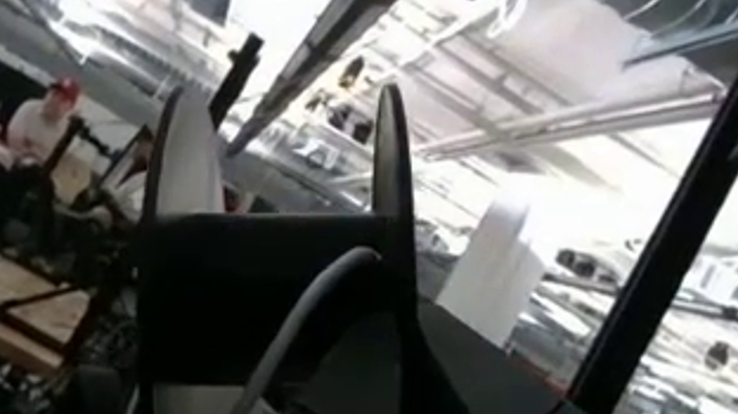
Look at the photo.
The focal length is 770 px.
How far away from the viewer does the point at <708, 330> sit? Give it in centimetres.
538.1 centimetres
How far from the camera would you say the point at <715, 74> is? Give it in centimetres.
313.0 centimetres
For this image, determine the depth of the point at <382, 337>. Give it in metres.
0.092 metres
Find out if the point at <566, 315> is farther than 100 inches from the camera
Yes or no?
yes
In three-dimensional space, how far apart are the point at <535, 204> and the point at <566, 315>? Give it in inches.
32.3 inches
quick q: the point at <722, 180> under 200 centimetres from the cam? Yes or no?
yes
